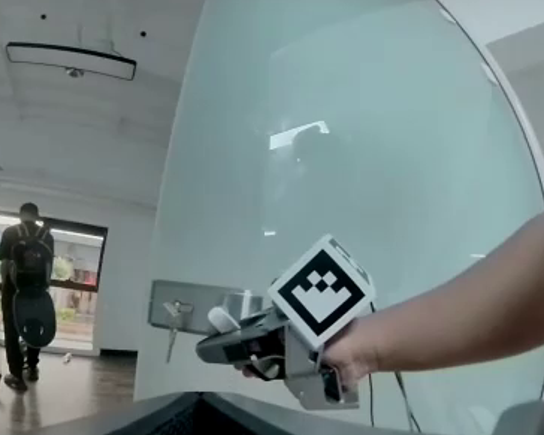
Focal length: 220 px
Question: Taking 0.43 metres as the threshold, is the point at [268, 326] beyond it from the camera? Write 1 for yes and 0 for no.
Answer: 0

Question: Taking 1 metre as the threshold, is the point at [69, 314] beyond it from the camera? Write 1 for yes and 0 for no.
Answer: 1

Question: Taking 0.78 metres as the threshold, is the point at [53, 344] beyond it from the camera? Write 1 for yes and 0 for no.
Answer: 1

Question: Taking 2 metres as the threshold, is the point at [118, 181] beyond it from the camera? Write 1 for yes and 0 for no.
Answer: 1

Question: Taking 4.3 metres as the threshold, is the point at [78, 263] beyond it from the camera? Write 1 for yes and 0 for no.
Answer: 0

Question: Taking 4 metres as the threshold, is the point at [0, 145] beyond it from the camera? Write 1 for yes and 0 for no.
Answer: 0

